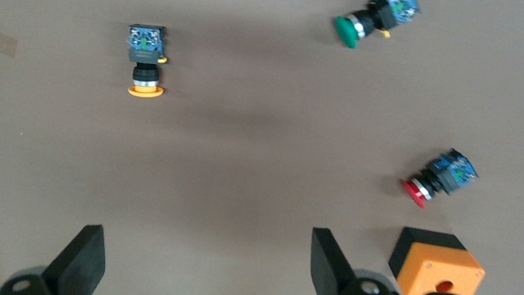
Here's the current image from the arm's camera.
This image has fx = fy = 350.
### From the camera's perspective, if the gripper moves sideways to knock the red button near (437, 178) aside, is the gripper side closest to the red button near (437, 178) its right or left?
right

### Suppose a robot drags the orange box near (437, 270) a little to the left. Relative to the image, is that toward the centre or away from the centre?
toward the centre

### Seen from the wrist camera, if the arm fetches the red button near (437, 178) and brings it back to the gripper's starting point, is the trip back a move to the left?
yes

